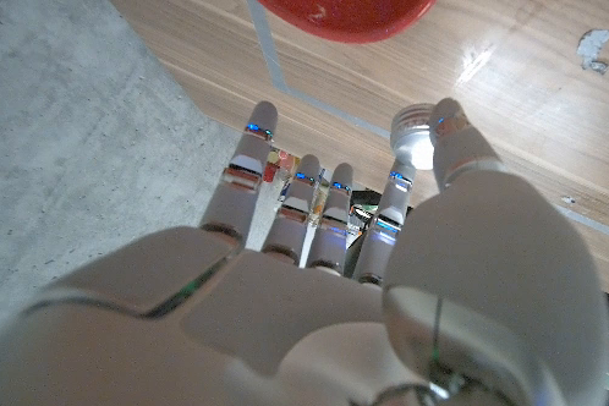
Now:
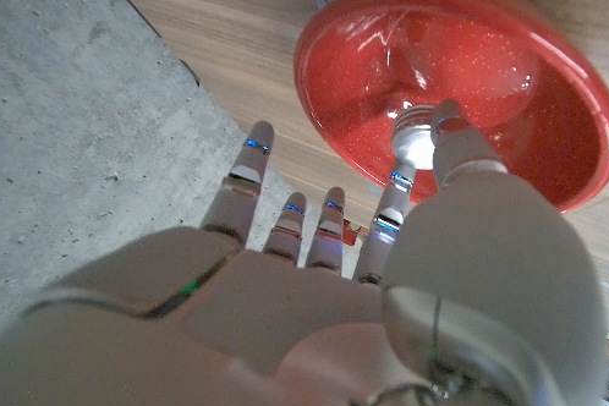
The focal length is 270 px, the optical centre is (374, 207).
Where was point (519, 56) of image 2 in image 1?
out of view
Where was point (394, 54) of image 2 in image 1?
out of view
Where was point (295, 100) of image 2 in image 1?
out of view
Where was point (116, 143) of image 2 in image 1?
out of view
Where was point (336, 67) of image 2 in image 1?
out of view
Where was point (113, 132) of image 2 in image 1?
out of view
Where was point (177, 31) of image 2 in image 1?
out of view
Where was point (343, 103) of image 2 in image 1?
out of view
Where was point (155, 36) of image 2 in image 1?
out of view
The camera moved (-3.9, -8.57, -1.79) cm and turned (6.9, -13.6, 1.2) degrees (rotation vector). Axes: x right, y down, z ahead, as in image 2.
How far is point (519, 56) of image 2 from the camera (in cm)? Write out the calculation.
Same point in image 1: out of view, so can't triangulate
Depth by eye ≈ 14.0 cm
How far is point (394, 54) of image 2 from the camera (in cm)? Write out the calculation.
Same point in image 1: out of view, so can't triangulate
Depth by eye ≈ 16.9 cm
